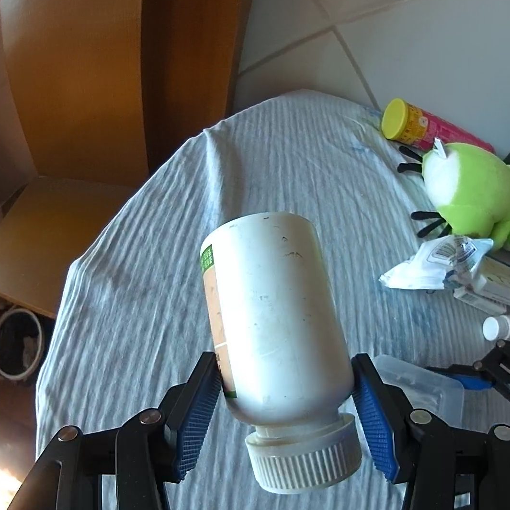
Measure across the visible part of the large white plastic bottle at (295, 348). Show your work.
Real size ≈ 4.4 cm
Edge pixels: (219, 367), (343, 337)
Apparent size = √((343 - 219)² + (367 - 337)²) = 128 px
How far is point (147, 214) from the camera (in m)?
0.234
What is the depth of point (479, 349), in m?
0.248
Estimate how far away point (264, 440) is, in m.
0.090
